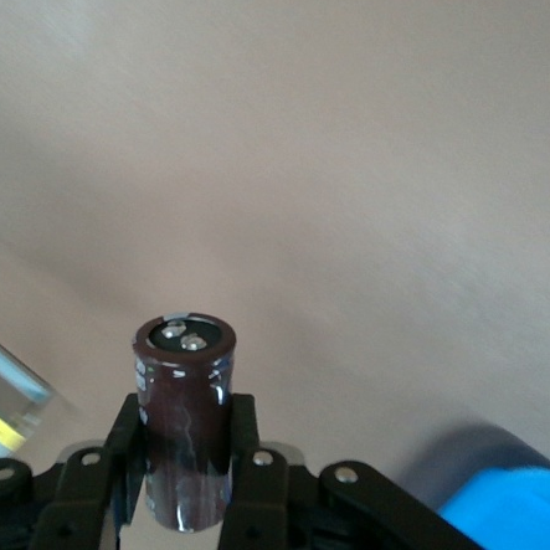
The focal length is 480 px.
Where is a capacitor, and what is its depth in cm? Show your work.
Pixel: (185, 369)
Endpoints: (143, 422), (227, 422)
Span in pixels = 227 - 143 = 84 px
Real span ≈ 2.5 cm
Depth = focal length × real span / span in pixels = 480 × 2.5 / 84 = 14.3 cm
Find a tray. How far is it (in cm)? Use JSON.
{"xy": [531, 514], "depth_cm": 29.2}
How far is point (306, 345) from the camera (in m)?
0.269
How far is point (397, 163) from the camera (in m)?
0.243
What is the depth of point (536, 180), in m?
0.245
